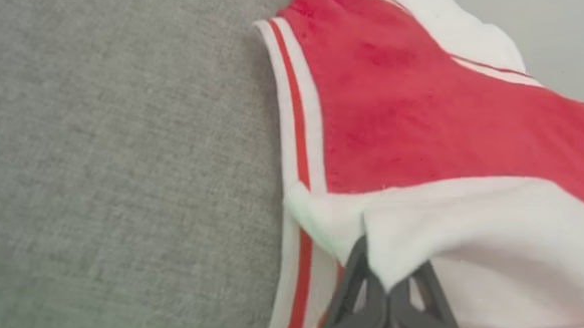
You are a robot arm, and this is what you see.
Operator: Estimate the camera's range to the spot at pixel (266,14).
Robot: 8.0 inches
Operator: Estimate the camera's range to the spot at pixel (90,303).
Robot: 4.3 inches
Operator: Estimate the camera's range to the spot at pixel (446,103).
Robot: 8.0 inches
Operator: Estimate the camera's range to the spot at pixel (173,48).
Robot: 6.5 inches
